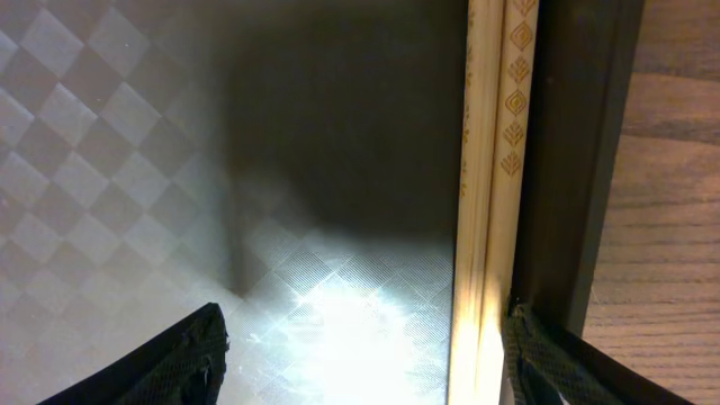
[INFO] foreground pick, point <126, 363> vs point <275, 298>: point <126, 363>
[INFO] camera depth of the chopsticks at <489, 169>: 9.0 centimetres
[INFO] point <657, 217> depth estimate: 9.9 centimetres
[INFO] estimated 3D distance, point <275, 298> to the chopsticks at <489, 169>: 7.1 centimetres
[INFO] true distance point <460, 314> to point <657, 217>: 6.0 centimetres
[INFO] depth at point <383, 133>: 9.6 centimetres
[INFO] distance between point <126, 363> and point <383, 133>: 7.4 centimetres
